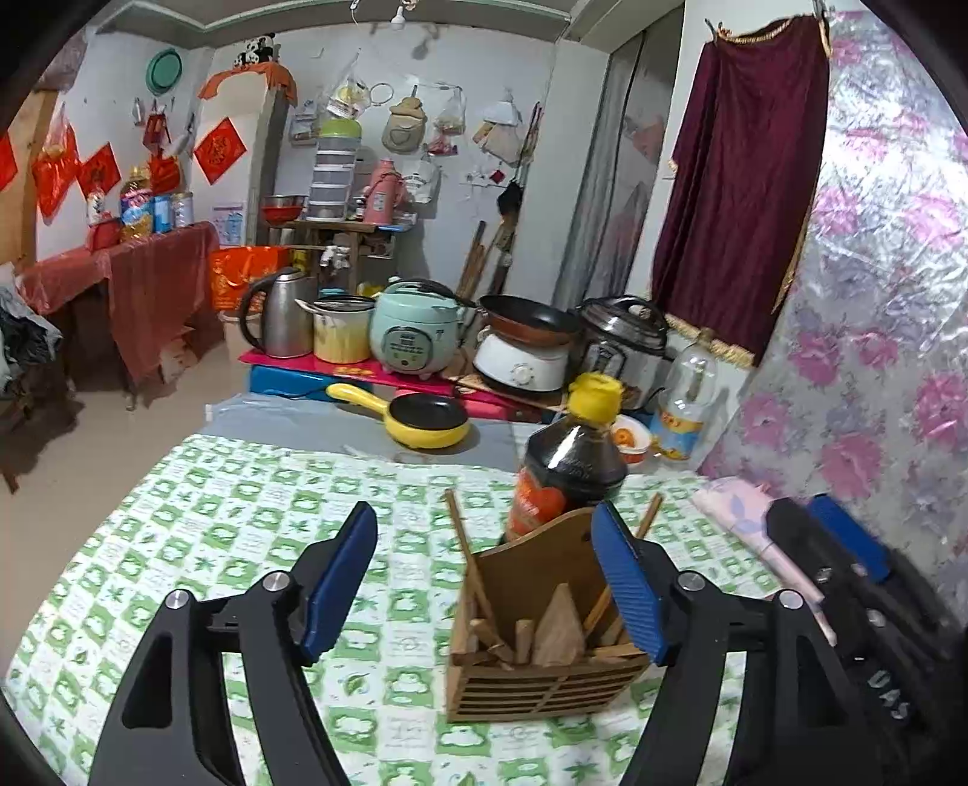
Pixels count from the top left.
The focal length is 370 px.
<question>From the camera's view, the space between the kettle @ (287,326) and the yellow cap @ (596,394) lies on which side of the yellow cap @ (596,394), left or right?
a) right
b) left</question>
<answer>b) left</answer>
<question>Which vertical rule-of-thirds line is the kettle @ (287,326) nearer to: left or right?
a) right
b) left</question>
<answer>b) left</answer>
